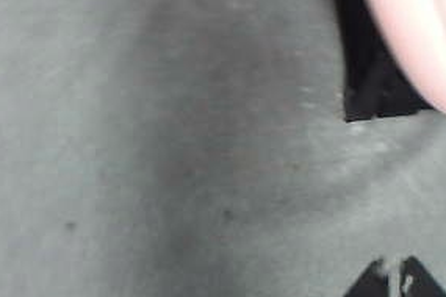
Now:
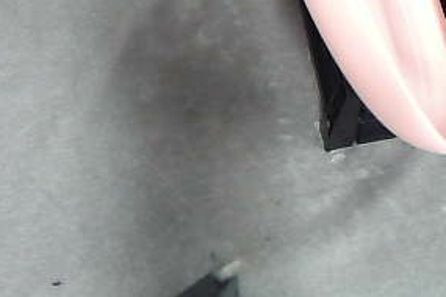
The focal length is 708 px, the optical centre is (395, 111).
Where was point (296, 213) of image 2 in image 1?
[312, 179]
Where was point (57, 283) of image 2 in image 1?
[70, 225]
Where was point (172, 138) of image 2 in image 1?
[197, 95]
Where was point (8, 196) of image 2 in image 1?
[31, 135]
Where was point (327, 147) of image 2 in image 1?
[347, 118]
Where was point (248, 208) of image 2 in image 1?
[265, 169]
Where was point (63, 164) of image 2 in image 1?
[87, 110]
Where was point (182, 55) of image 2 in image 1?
[212, 17]
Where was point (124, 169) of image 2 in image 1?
[147, 120]
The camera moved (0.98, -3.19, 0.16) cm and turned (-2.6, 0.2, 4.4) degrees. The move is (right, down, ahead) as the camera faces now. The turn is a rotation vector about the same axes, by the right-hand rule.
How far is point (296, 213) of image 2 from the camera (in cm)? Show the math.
Match in image 1: (312, 179)
Lens distortion: small
Corrected for the turn = (312, 179) rotated by (2.6, -0.2, -4.4) degrees = (314, 153)
Parallax in y = 153 - 213 = -60 px
Pixels from centre = 153 - 111 = 42 px
Depth = (focal length · move down - pixels from centre · move ahead) / parallax = (708 · (-3.19) - 42 · 0.16) / (-60) = (-2258.52 - 6.72) / (-60) = -2265.24 / (-60) = 37.8 cm
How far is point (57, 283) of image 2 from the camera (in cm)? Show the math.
Match in image 1: (70, 225)
Lens distortion: small
Corrected for the turn = (70, 225) rotated by (2.6, -0.2, -4.4) degrees = (78, 217)
Parallax in y = 217 - 283 = -66 px
Pixels from centre = 217 - 111 = 106 px
Depth = (focal length · move down - pixels from centre · move ahead) / parallax = (708 · (-3.19) - 106 · 0.16) / (-66) = (-2258.52 - 16.96) / (-66) = -2275.48 / (-66) = 34.5 cm
